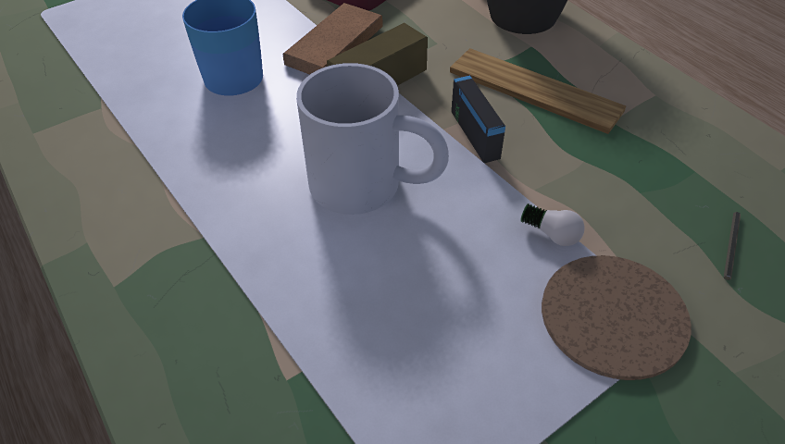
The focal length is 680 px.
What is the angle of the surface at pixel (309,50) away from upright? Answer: Roughly 90°
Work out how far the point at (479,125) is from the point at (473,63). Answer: Roughly 11 cm
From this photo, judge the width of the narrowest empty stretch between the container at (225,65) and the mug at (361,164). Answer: Roughly 10 cm
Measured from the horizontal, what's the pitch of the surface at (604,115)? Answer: Roughly 0°
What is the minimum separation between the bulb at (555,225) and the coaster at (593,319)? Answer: Roughly 1 cm
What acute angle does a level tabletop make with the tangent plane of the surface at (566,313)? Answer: Roughly 0°
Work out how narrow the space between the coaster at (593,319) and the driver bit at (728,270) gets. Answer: Roughly 4 cm
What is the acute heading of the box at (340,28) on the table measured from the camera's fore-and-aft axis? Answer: Roughly 32°
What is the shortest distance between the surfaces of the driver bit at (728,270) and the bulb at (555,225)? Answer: Roughly 9 cm
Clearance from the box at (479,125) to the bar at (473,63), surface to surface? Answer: Roughly 3 cm
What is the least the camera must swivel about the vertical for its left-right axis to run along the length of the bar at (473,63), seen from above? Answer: Roughly 34°
